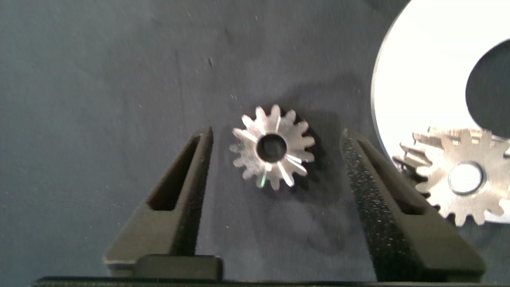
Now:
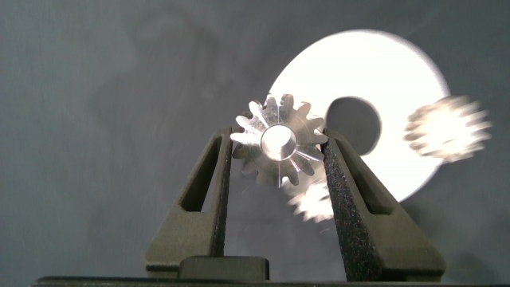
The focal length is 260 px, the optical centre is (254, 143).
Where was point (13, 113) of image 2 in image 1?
[23, 16]
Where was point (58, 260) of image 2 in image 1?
[73, 216]
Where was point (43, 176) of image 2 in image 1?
[59, 108]
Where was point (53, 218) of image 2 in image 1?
[69, 163]
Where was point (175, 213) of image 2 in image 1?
on the gripper
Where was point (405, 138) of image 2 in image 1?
out of view
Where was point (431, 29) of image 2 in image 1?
out of view
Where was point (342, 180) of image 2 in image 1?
on the gripper
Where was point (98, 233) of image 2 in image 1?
[123, 191]
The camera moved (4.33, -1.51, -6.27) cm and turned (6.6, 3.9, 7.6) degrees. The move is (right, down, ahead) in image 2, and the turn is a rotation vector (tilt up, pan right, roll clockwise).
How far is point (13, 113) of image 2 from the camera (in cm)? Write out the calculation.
In image 1: (23, 16)
Lens distortion: small
With the camera's turn undone = (23, 16) rotated by (-6.6, -3.9, -7.6) degrees = (-13, 77)
Shift in y = 77 - 113 = -36 px
Pixels from centre = 77 - 143 = -66 px
Depth = (focal length * move down - pixels from centre * move ahead) / shift = (260 * (-1.51) - (-66) * (-6.27)) / (-36) = (-392.6 - 413.82) / (-36) = -806.42 / (-36) = 22.4 cm
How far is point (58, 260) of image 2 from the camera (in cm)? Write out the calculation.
In image 1: (73, 216)
Lens distortion: small
With the camera's turn undone = (73, 216) rotated by (-6.6, -3.9, -7.6) degrees = (51, 282)
Shift in y = 282 - 260 = 22 px
Pixels from centre = 282 - 143 = 139 px
Depth = (focal length * move down - pixels from centre * move ahead) / shift = (260 * (-1.51) - 139 * (-6.27)) / 22 = (-392.6 - (-871.53)) / 22 = 478.93 / 22 = 21.8 cm
